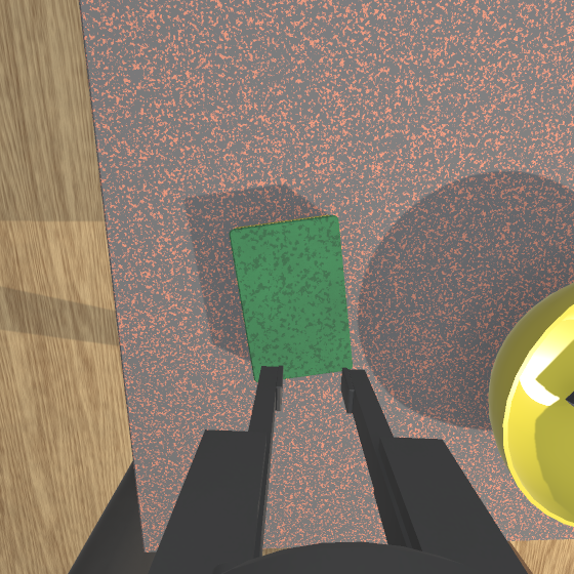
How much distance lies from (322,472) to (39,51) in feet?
3.738

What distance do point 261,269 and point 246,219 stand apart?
1.70 inches

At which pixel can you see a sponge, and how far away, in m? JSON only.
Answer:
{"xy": [293, 295], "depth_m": 0.222}

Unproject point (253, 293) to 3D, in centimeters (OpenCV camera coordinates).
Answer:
(-2.2, 0.4, 22.1)

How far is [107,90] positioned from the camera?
216 millimetres

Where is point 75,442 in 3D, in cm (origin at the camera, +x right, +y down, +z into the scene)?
(-69.5, 51.0, 108.4)

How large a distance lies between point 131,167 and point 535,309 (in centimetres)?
28.7

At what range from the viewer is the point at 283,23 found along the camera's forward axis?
0.691ft

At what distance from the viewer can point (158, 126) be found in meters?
0.222

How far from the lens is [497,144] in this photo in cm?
23.1

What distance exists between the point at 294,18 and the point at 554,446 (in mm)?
371

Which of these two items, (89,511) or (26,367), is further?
(89,511)

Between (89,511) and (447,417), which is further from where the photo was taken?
(89,511)

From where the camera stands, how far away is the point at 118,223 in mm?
235

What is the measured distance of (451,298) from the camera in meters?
0.256

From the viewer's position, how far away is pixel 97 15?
20.6 cm

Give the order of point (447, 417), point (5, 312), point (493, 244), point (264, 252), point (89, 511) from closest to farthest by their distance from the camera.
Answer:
point (264, 252)
point (493, 244)
point (447, 417)
point (5, 312)
point (89, 511)

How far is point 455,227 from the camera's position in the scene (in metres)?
0.243
